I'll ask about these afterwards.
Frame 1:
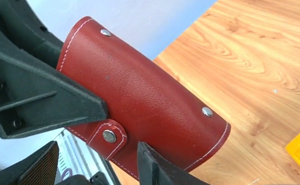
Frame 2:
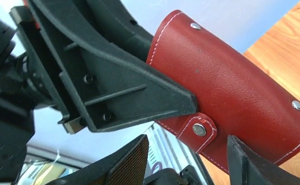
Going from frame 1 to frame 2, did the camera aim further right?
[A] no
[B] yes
A
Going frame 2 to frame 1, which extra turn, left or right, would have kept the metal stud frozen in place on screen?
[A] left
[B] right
A
